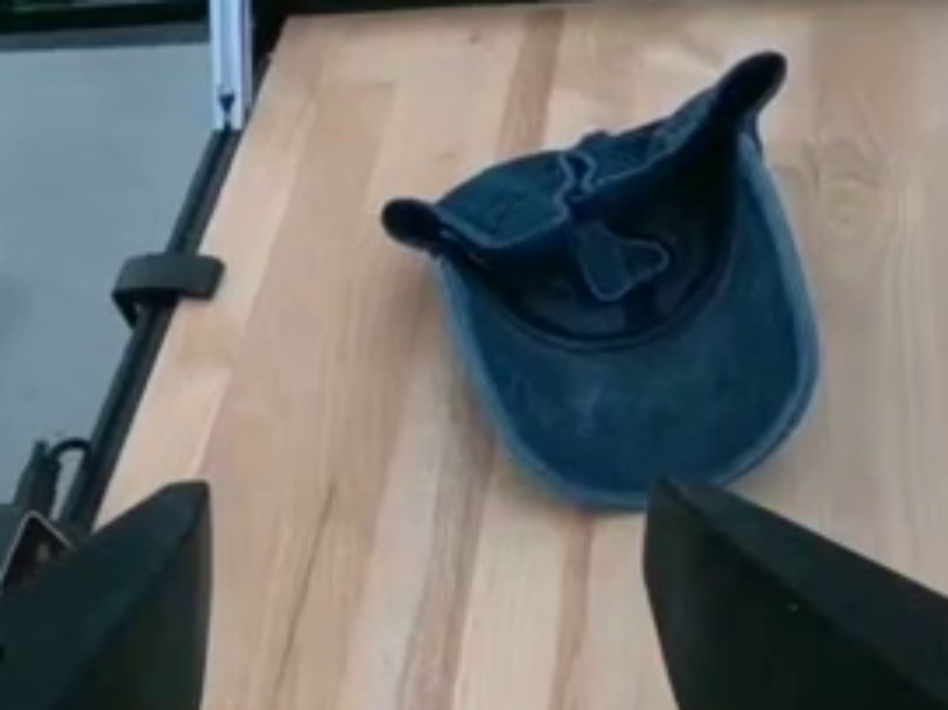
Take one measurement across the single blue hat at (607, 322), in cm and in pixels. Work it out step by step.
Physical span ~ 14.7 cm
Endpoints: (472, 377), (797, 246)
Span in the image = sqrt((797 - 472)**2 + (377 - 246)**2) = 350 px
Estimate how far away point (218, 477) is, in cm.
54.8
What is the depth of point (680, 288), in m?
0.523
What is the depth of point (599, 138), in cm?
57.0
